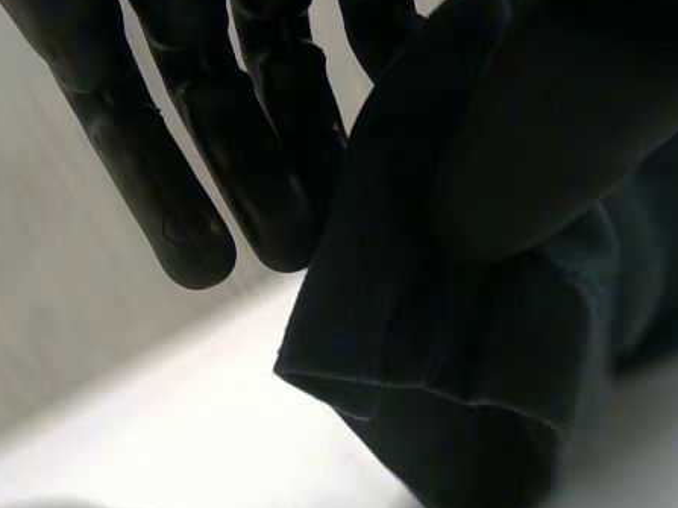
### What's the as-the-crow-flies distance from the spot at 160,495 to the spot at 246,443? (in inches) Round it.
Around 3 inches.

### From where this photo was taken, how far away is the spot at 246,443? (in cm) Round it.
42 centimetres.

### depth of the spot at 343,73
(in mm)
It's roughly 757 millimetres from the lens.

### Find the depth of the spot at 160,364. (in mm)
The camera is 657 millimetres from the spot at 160,364.

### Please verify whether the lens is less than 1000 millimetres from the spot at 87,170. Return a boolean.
true

